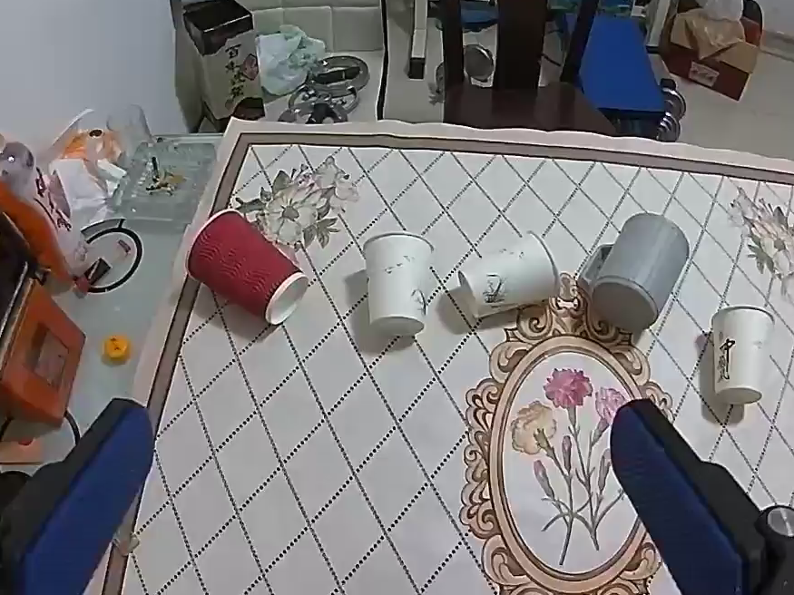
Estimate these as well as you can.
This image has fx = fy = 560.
If someone looks at this photo as it is, which side, right or left, should they search for the flower medallion?
right

When the red cup is pulled away from the flower medallion, which side of the red cup goes last, left or right?
right

Using the usual image convention with the origin at the top-left corner, which has a greater row index: the red cup or the flower medallion?
the flower medallion

